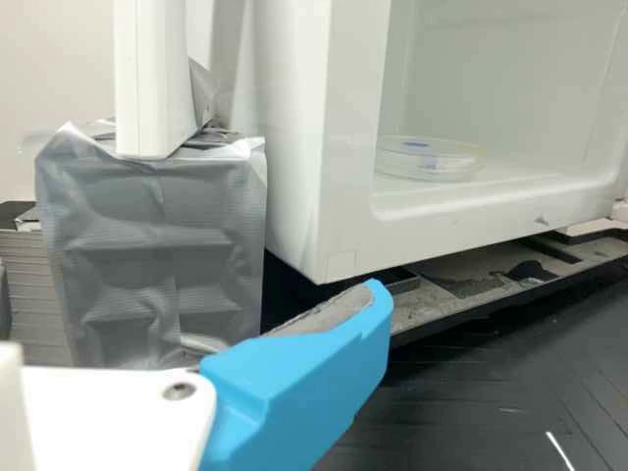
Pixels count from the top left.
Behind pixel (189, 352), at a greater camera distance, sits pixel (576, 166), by twelve centimetres.
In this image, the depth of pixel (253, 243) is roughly seventeen centimetres.
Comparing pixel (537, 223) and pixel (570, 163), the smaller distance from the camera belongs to pixel (537, 223).
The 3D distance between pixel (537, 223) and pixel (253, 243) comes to eighteen centimetres.
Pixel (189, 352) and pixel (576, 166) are twenty-nine centimetres apart.
